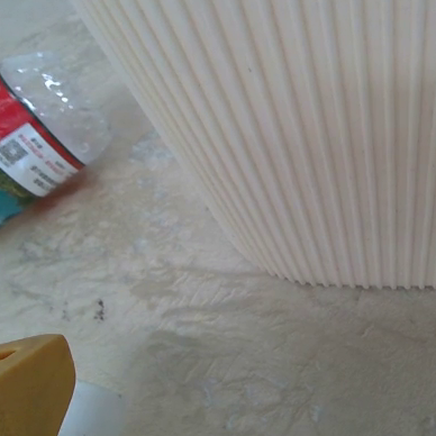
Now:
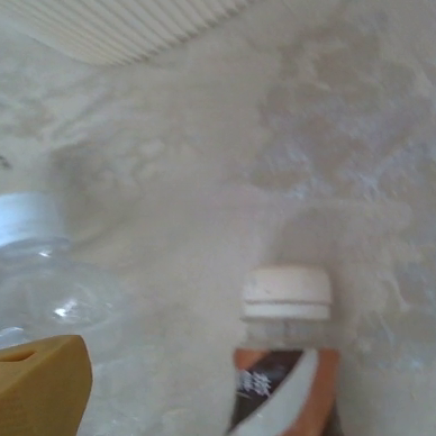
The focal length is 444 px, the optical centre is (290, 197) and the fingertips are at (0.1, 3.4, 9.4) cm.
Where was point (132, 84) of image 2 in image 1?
[278, 305]
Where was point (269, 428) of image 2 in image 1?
out of view
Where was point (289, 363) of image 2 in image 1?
out of view
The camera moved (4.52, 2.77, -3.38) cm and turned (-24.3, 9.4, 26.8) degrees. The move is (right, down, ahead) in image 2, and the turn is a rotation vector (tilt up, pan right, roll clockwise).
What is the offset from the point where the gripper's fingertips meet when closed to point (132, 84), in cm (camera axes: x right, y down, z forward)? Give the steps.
Same point in image 1: (278, 305)
Lens distortion: small
Corrected for the turn = (278, 305) rotated by (24.3, -9.4, -26.8) degrees = (213, 131)
Parallax in x = 213 − 132 = 81 px
Pixels from centre = 213 − 290 = -77 px
Depth = (focal length × move right − pixels from centre × move ahead) ÷ parallax = (444 × 4.52 − (-77) × (-3.38)) ÷ 81 = (2006.88 − 260.26) ÷ 81 = 1746.62 ÷ 81 = 21.6 cm
Right of the camera = (x − centre x) × depth ÷ focal length = (132 − 290) × 21.6 ÷ 444 = -7.7 cm
Down from the camera = (y − centre y) × depth ÷ focal length = (84 − 197) × 21.6 ÷ 444 = -5.5 cm
Offset = (right, down, depth) − fingertips = (-7.7, -5.5, 21.6) − (0.1, 3.4, 9.4) = (-7.8, -8.9, 12.2) cm
Between the fingers? no
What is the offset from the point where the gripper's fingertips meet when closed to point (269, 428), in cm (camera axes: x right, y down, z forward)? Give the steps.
Same point in image 1: out of view, so can't triangulate
Depth by eye ≈ 13.7 cm
Right of the camera = (x − centre x) × depth ÷ focal length = (269 − 290) × 13.7 ÷ 444 = -0.6 cm
Down from the camera = (y − centre y) × depth ÷ focal length = (428 − 197) × 13.7 ÷ 444 = 7.1 cm
Offset = (right, down, depth) − fingertips = (-0.6, 7.1, 13.7) − (0.1, 3.4, 9.4) = (-0.7, 3.7, 4.3) cm
Between the fingers? no
